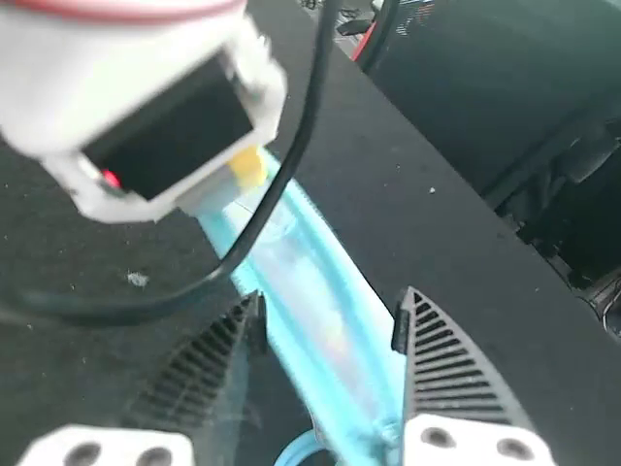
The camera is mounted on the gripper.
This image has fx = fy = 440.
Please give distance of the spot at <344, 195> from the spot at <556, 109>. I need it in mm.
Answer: 362 millimetres
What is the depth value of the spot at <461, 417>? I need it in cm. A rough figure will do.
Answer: 8 centimetres
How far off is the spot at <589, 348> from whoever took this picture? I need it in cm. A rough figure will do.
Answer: 38 centimetres
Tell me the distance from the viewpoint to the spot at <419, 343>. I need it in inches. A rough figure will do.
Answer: 4 inches
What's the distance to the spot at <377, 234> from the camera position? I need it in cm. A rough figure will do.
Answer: 38 centimetres
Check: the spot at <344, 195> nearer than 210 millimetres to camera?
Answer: no
